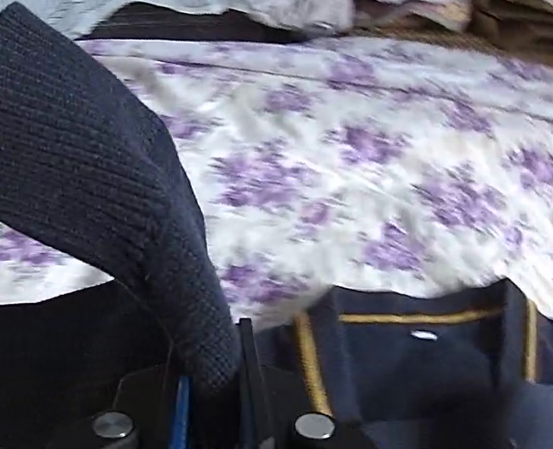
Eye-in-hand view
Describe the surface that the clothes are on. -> They are on a white fabric with a purple floral pattern.
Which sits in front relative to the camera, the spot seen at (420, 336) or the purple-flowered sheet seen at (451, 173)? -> Pretty sure it's the spot seen at (420, 336).
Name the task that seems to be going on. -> Handling or folding clothes
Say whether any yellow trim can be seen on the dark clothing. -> Yes, there is.
